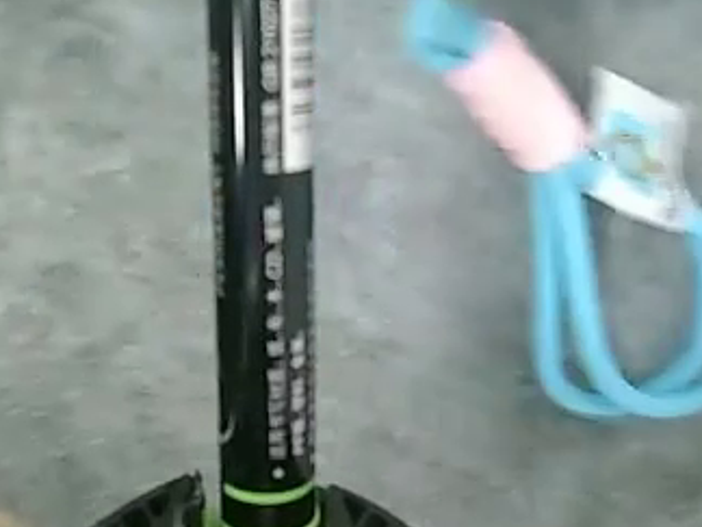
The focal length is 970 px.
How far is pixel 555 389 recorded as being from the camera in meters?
0.235

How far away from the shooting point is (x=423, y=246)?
22.5cm

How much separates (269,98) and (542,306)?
134 mm

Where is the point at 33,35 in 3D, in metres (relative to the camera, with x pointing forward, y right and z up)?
(0.205, -0.065, 0.046)

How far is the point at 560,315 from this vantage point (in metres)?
0.230

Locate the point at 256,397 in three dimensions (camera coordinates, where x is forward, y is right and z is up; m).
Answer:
(0.117, -0.011, -0.016)

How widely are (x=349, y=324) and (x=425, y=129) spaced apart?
0.154ft

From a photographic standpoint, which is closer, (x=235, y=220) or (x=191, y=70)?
(x=235, y=220)

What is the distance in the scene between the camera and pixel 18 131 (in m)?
0.208

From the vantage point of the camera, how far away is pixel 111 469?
0.226 meters

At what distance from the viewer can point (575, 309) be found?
0.229m

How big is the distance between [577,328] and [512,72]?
0.202 ft

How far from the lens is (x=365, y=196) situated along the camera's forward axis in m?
0.221

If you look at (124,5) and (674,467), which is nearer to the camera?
(124,5)

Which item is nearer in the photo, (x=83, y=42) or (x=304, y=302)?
(x=304, y=302)

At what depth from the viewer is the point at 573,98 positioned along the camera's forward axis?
0.731 ft

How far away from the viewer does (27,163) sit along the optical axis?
0.688 ft

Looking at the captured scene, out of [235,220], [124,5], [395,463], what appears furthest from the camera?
[395,463]

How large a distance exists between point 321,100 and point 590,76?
60 millimetres

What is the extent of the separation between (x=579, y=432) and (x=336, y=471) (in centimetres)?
6.0

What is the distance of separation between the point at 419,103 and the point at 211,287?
61 millimetres

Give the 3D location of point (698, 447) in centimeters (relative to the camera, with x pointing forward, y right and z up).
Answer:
(24.3, 8.7, -4.6)

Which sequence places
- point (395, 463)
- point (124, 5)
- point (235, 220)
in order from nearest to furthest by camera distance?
point (235, 220)
point (124, 5)
point (395, 463)
